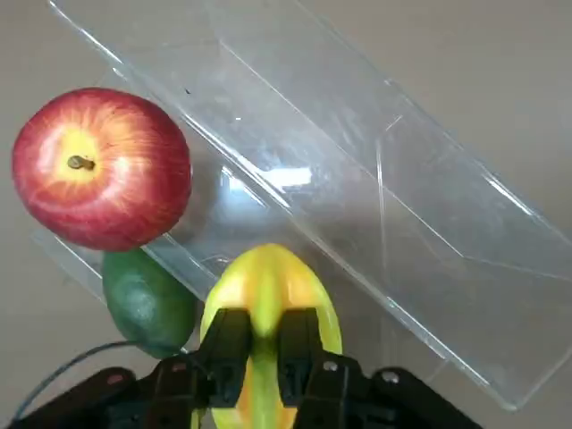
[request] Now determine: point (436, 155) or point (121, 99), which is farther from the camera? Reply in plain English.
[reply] Point (436, 155) is farther.
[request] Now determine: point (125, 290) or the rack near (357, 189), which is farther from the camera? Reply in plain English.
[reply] The rack near (357, 189) is farther.
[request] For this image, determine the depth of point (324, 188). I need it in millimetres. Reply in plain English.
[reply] It's about 306 mm away.
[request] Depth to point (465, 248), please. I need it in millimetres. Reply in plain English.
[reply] Close to 306 mm.
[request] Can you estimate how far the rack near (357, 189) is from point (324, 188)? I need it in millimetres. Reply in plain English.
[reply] About 29 mm, straight-line.
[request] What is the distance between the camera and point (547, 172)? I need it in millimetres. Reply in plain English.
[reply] That's 301 mm.
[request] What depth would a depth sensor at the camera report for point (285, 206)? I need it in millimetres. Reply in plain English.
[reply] Roughly 307 mm from the viewpoint.
